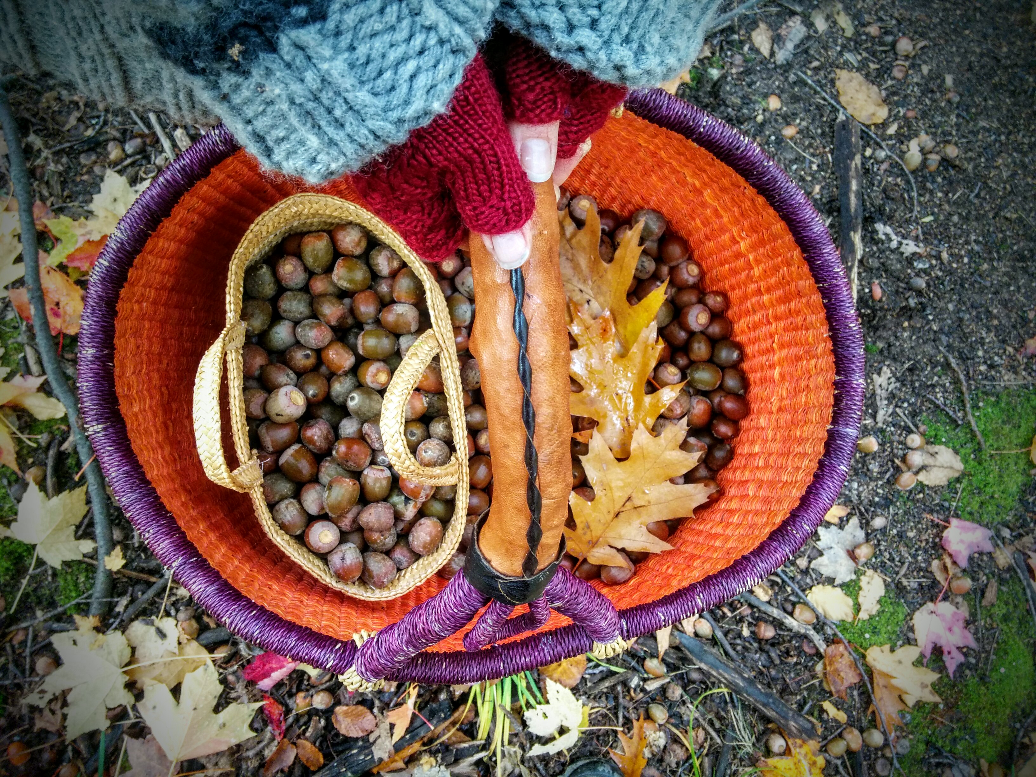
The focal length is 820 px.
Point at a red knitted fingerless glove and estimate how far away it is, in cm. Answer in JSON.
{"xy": [453, 174], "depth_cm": 31.0}
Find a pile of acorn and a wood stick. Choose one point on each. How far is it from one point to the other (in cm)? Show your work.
Pile of acorn: pixel (357, 350), depth ≈ 46.4 cm
Wood stick: pixel (848, 195), depth ≈ 56.6 cm
Gap across the image ≈ 33.9 cm
Depth gap = 56.6 - 46.4 = 10.2 cm
Straight-line distance = sqrt(gap across the image^2 + depth gap^2) = sqrt(33.9^2 + 10.2^2) = 35.4 cm
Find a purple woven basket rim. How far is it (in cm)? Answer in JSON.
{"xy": [545, 642], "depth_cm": 39.9}
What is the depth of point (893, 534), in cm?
54.8
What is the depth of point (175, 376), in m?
0.448
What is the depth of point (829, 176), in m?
0.570
